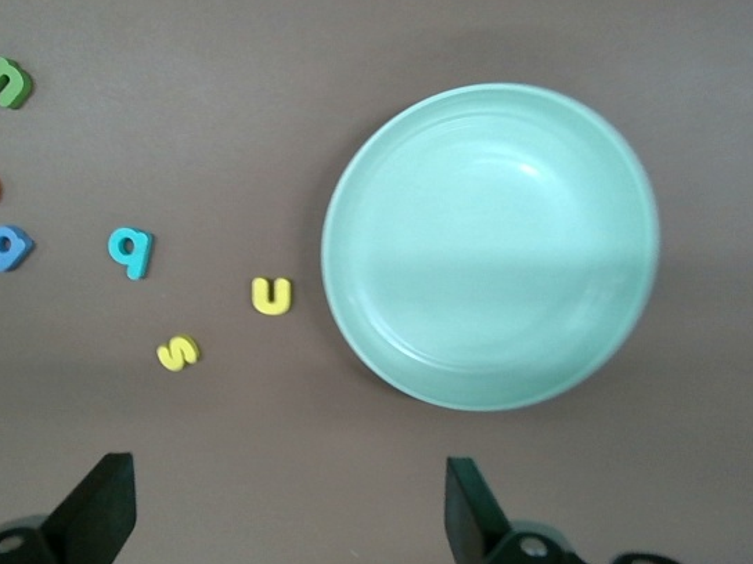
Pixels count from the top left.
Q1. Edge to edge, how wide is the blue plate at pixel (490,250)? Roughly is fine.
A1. ~0.20m.

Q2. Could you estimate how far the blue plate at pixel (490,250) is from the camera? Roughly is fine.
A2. ~0.34m.

